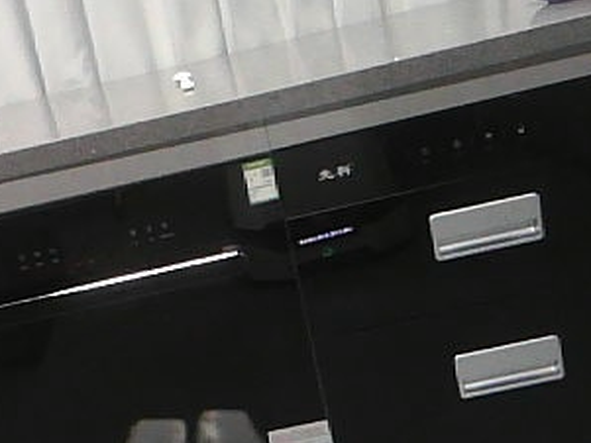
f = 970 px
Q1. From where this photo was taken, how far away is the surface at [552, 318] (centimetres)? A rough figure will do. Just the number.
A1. 158

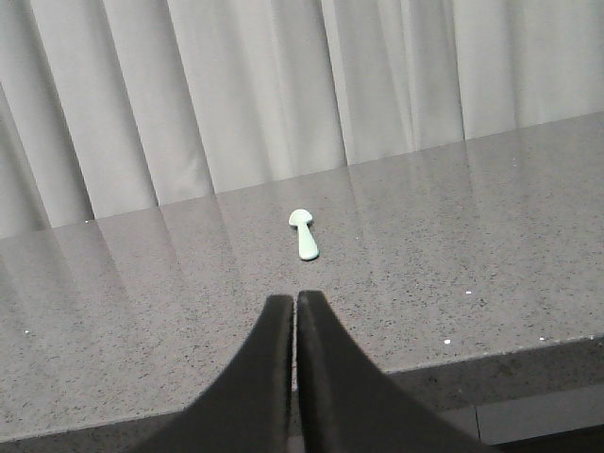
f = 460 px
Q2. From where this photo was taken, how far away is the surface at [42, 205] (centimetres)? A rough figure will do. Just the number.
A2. 101

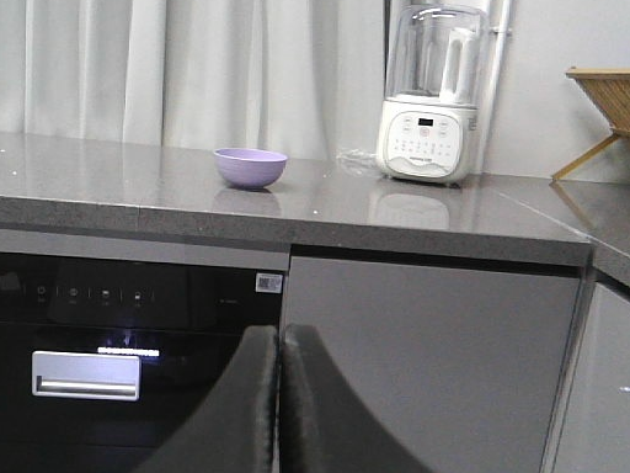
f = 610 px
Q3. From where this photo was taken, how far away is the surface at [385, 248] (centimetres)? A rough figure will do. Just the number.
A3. 88

